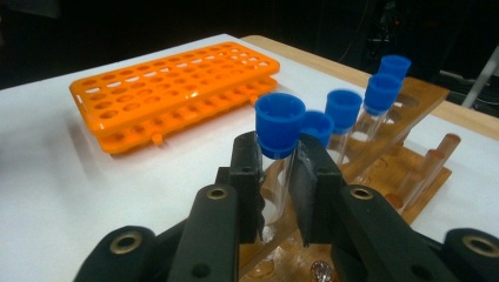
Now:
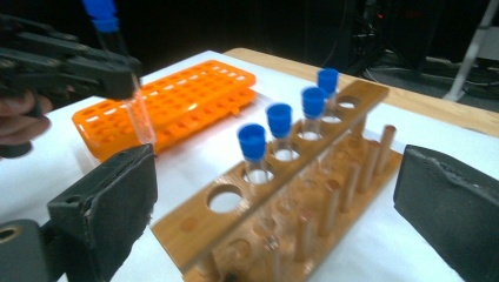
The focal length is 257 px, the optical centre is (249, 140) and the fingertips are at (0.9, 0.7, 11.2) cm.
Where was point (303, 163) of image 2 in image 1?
[359, 168]
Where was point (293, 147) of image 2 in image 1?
[346, 148]
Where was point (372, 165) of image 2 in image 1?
[430, 177]
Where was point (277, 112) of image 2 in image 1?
[343, 99]
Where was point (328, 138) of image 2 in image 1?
[386, 140]
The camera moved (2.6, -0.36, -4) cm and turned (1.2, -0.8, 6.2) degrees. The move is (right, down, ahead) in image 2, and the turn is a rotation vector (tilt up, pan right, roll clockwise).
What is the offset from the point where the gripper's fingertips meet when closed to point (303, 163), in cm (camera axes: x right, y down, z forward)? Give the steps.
Same point in image 1: (359, 168)
Lens distortion: small
Without the rotation = (359, 168) rotated by (-1.2, 0.8, -6.2) degrees = (366, 161)
Shift in x = 366 - 303 = 63 px
Pixels from centre = 366 - 249 = 117 px
Depth = (focal length · move right - pixels from centre · move ahead) / shift = (257 · 2.6 - 117 · (-4)) / 63 = (668.2 - (-468)) / 63 = 1136.2 / 63 = 18.0 cm
Right of the camera = (x - centre x) · depth / focal length = (303 - 249) · 18.0 / 257 = 3.8 cm
Down from the camera = (y - centre y) · depth / focal length = (163 - 140) · 18.0 / 257 = 1.6 cm
Offset = (right, down, depth) - fingertips = (3.8, 1.6, 18.0) - (0.9, 0.7, 11.2) = (2.9, 0.9, 6.8) cm
Would the fingertips close on that exact spot? no
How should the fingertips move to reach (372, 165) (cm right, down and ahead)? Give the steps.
Same point in image 1: (430, 177)
Lens distortion: small
Without the rotation = (430, 177) rotated by (-1.2, 0.8, -6.2) degrees = (439, 163)
Shift in x = 439 - 372 = 67 px
Pixels from centre = 439 - 249 = 190 px
Depth = (focal length · move right - pixels from centre · move ahead) / shift = (257 · 2.6 - 190 · (-4)) / 67 = (668.2 - (-760)) / 67 = 1428.2 / 67 = 21.3 cm
Right of the camera = (x - centre x) · depth / focal length = (372 - 249) · 21.3 / 257 = 10.2 cm
Down from the camera = (y - centre y) · depth / focal length = (165 - 140) · 21.3 / 257 = 2.1 cm
Offset = (right, down, depth) - fingertips = (10.2, 2.1, 21.3) - (0.9, 0.7, 11.2) = (9.3, 1.4, 10.1) cm
Would the fingertips close on that exact spot? no
